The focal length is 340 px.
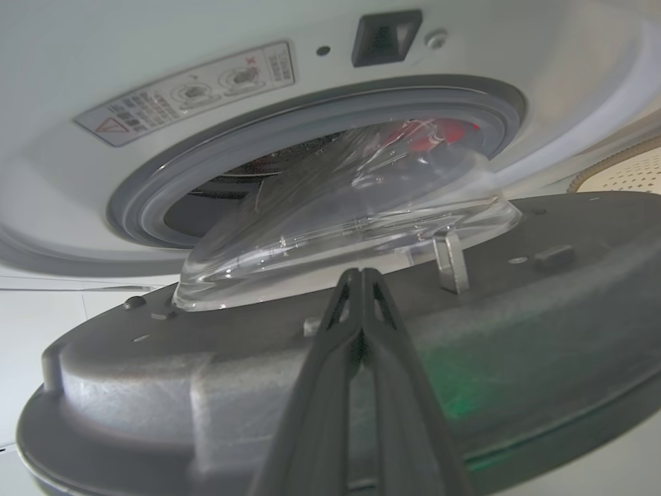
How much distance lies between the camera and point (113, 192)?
17.5cm

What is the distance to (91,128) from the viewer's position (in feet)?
0.404

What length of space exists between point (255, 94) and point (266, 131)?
24 millimetres

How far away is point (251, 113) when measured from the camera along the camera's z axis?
0.463ft

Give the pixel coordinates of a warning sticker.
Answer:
(184, 89)

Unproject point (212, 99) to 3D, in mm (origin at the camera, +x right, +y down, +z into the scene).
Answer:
(-41, -51, 126)

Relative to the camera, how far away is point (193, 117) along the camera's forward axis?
0.134 meters

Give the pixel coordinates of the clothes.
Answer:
(432, 131)

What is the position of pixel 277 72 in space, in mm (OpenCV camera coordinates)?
(-17, -58, 120)

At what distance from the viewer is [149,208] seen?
199 millimetres

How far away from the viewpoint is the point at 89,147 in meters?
0.133

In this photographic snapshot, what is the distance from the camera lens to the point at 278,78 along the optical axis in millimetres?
123

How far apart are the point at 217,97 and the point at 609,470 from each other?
81.5 cm

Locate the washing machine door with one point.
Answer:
(529, 311)

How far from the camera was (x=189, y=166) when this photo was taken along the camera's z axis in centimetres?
16.5
